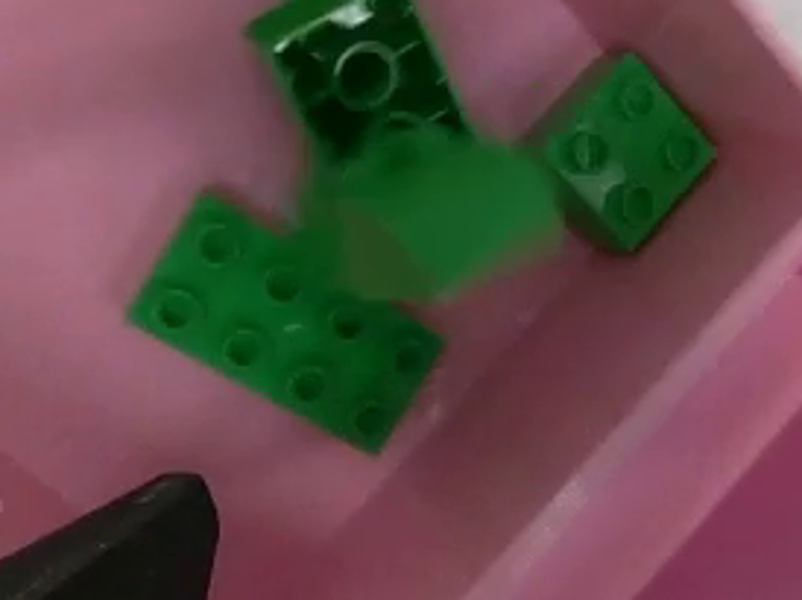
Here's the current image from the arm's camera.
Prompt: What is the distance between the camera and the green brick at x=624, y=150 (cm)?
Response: 25.4 centimetres.

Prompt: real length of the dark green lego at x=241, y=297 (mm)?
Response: 62 millimetres.

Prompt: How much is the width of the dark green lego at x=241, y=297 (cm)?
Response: 2.8 centimetres.

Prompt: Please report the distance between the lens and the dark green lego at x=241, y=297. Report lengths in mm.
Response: 243 millimetres.

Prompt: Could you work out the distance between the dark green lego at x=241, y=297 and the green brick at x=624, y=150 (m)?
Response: 0.089 metres.

